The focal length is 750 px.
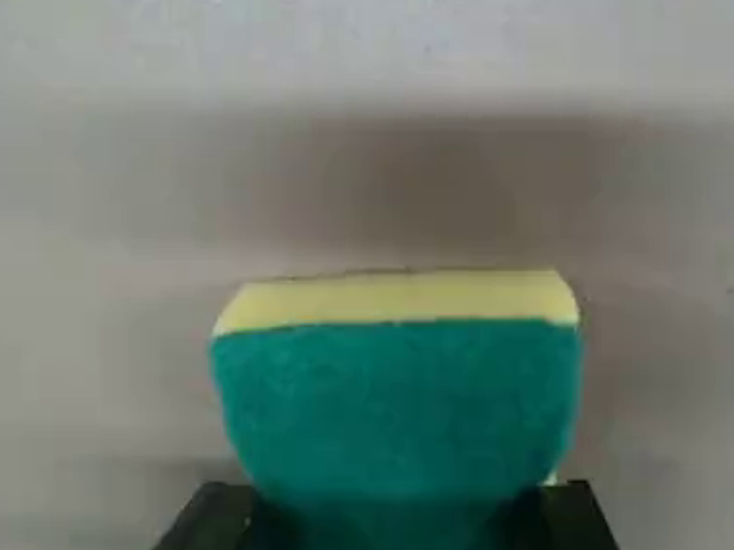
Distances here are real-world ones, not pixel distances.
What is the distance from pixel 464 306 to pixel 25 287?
0.10m

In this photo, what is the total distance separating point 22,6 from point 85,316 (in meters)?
0.06

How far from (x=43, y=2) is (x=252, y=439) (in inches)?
3.67

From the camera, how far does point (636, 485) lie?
0.538 feet

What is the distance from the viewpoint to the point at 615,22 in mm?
138

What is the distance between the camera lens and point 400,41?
0.14m

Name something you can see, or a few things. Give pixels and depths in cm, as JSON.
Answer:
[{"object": "sponge", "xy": [396, 400], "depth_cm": 13.1}]

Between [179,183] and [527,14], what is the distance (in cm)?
7.7

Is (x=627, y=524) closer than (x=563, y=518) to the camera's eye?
No

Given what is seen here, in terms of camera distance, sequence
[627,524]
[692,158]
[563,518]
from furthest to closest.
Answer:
[627,524] > [692,158] > [563,518]

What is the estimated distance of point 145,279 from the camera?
0.535 feet

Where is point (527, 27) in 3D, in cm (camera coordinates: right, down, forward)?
(3.1, -4.8, 14.0)

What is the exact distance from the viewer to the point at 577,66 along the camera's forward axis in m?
0.14

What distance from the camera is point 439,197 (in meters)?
0.15

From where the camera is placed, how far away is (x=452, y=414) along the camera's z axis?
0.430 feet

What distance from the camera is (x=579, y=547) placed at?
0.11m

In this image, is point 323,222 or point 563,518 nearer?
point 563,518

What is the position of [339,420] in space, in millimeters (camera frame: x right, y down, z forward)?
(-5, 26, 133)
